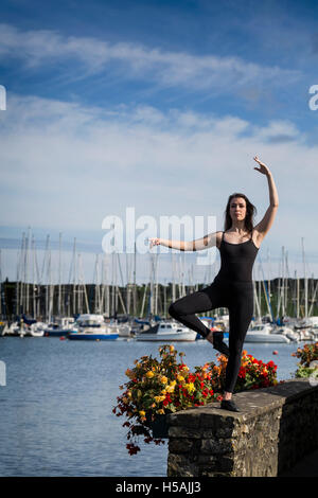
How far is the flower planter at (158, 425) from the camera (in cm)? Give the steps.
Edge pixels: (159, 414), (159, 438)
True size ~ 23.9 cm
Size in pixels = 438 - 414 = 24 px
Focal length ~ 690 px
Depth = focal length * true size / size in pixels = 690 * 23.9 / 24 = 687.1 cm
